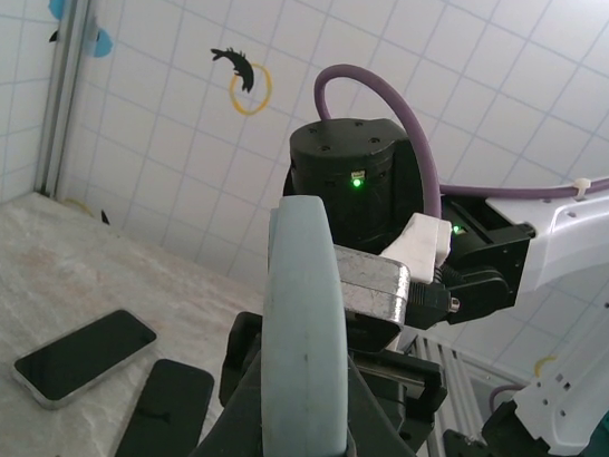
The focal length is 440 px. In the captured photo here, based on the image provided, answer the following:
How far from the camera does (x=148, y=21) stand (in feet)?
2.179

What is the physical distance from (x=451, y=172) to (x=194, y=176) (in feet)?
1.411

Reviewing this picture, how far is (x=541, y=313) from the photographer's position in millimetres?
783

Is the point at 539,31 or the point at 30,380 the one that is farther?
the point at 539,31

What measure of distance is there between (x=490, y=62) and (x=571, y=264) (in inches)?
17.28

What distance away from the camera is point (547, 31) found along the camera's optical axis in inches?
24.25

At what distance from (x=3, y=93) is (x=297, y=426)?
2.365 ft

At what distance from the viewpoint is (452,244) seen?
27.2cm

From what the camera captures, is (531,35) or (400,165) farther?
(531,35)

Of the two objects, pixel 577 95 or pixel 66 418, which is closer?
pixel 66 418

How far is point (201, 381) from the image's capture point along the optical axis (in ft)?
1.688

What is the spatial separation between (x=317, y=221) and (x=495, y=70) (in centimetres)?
66.3

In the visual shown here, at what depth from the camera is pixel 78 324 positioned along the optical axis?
0.527 metres

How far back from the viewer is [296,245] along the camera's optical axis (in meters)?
0.081

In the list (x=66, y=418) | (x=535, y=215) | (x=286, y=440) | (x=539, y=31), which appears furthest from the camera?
(x=539, y=31)

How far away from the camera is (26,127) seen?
680 millimetres

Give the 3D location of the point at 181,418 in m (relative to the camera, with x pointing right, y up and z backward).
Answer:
(-0.132, -0.203, -0.466)

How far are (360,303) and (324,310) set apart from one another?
76mm

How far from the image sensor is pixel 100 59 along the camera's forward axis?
0.694m

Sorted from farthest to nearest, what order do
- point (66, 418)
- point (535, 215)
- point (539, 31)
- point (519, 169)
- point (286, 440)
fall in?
1. point (519, 169)
2. point (539, 31)
3. point (66, 418)
4. point (535, 215)
5. point (286, 440)

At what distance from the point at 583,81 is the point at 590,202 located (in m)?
0.436

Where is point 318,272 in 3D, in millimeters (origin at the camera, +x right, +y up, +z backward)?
(2, -8, -76)

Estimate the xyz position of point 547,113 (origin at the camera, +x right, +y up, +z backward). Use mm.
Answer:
(366, 174, -657)
